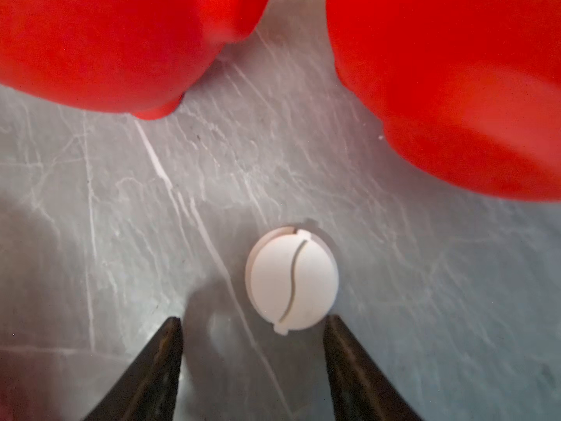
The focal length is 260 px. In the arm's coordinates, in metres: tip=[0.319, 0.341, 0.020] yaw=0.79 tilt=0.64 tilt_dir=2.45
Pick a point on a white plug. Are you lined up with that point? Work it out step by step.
White plug: pixel (292, 279)
Spot straight below the gripper: (256, 326)
Gap right in the image ≈ 0.013 m
Gap up in the image ≈ 0.017 m
Image right, in the arm's axes = (cos(yaw), sin(yaw)) = (cos(0.79), sin(0.79)) = (0.704, 0.710)
Image up, in the arm's axes = (-sin(yaw), cos(yaw)) = (-0.710, 0.704)
Move = gap right * image right + gap up * image up = 0.013 * (0.704, 0.710) + 0.017 * (-0.710, 0.704) = (-0.003, 0.021) m
Goal = tip + move = (0.319, 0.341) + (-0.003, 0.021) = (0.316, 0.362) m
Distance to move = sqrt((-0.003)^2 + 0.021^2) = 0.021 m
Lined up (within 0.02 m)? 0.021 >= 0.02, so no
